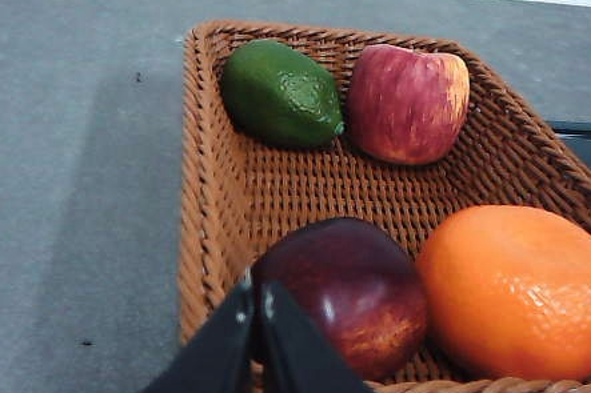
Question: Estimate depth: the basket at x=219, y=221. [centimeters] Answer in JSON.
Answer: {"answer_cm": 23.2}

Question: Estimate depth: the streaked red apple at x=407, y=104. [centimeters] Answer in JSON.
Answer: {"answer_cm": 33.7}

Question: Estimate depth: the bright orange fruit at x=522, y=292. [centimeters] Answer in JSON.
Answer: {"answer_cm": 21.3}

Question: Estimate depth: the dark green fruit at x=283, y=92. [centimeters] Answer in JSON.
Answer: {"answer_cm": 34.9}

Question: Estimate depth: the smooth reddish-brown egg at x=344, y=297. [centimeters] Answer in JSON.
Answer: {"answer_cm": 19.9}

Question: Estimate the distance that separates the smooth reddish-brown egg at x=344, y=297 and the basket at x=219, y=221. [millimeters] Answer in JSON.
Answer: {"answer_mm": 59}

